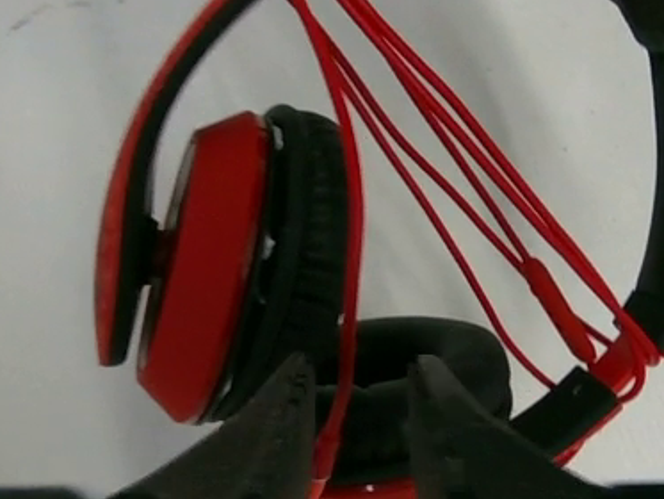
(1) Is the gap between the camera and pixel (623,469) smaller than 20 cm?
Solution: Nope
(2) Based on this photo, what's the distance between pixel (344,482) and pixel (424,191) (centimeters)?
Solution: approx 20.6 cm
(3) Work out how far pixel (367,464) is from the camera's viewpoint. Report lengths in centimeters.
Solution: Estimated at 17.7 cm.
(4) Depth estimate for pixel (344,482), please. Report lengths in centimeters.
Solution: 17.6 cm, roughly.
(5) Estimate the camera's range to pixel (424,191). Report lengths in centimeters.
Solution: That's 35.7 cm.
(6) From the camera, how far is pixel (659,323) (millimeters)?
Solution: About 208 mm from the camera.
